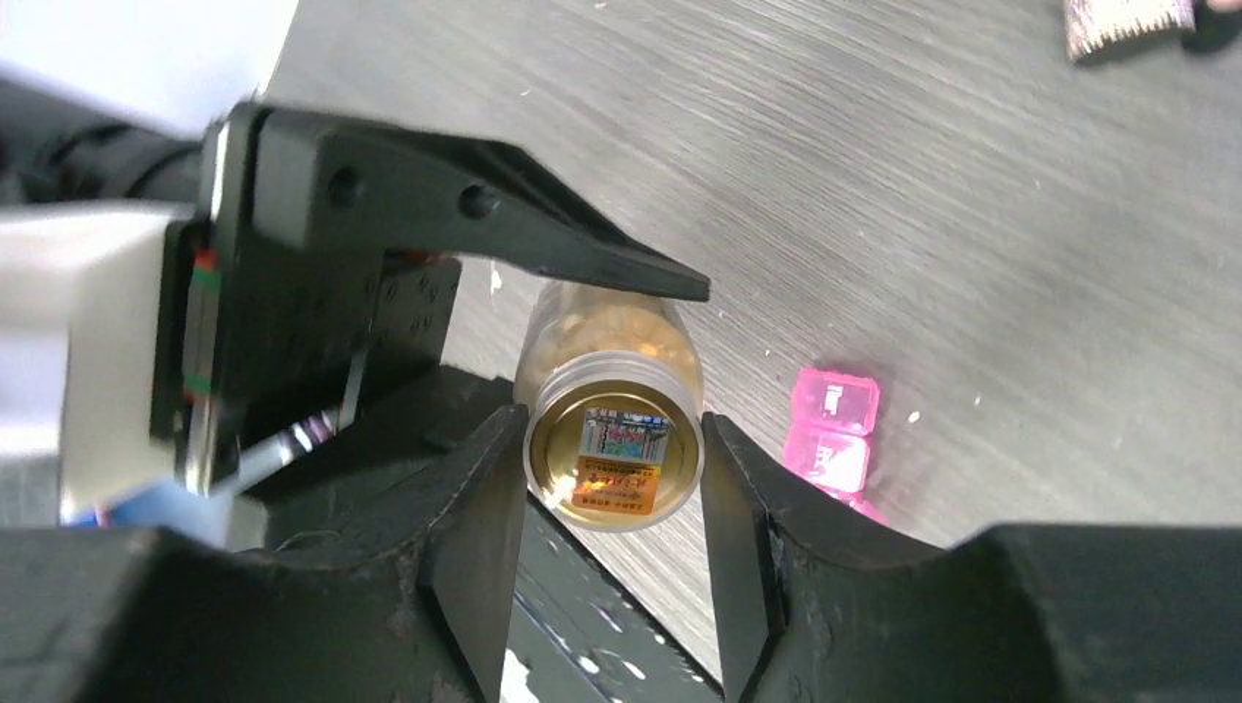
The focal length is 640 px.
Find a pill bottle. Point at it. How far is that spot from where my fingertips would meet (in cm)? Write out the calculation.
Where the fingertips would meet: pixel (611, 425), depth ≈ 14.9 cm
Pill bottle: pixel (610, 369), depth ≈ 13.4 cm
Ahead = object depth − fingertip depth = 13.4 − 14.9 = -1.5 cm
Right of the fingertips ≈ 0.0 cm
Down from the fingertips ≈ -1.3 cm
Straight-line distance = √(ahead² + right² + down²) = √((-1.5)² + 0.0² + (-1.3)²) = 2.0 cm
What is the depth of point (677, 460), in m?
0.14
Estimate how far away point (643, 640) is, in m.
0.39
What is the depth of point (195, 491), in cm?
13.8
